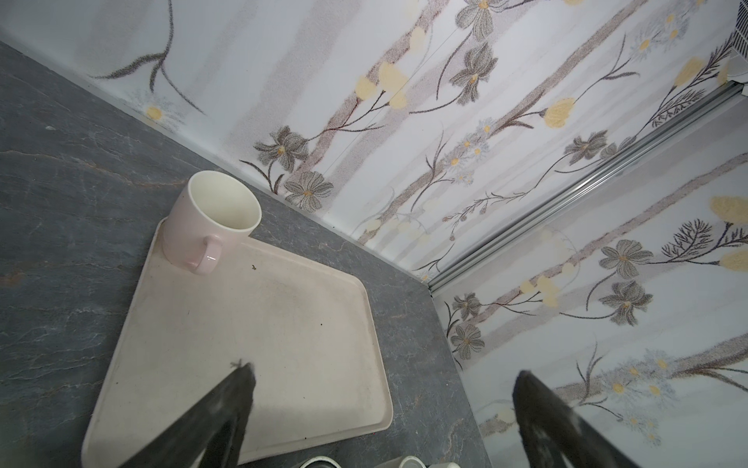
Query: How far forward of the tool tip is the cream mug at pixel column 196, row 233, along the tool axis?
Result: about 0.180 m
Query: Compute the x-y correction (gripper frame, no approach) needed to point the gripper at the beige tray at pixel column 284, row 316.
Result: left by 0.142 m, down by 0.192 m
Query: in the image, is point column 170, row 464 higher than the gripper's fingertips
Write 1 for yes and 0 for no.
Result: 0
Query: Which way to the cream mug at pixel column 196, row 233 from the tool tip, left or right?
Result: left
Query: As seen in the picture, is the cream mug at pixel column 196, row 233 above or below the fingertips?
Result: above
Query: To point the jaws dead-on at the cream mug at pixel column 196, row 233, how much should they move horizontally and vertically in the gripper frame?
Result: left by 0.192 m, down by 0.036 m
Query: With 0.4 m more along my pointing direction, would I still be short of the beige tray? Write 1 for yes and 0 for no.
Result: 0
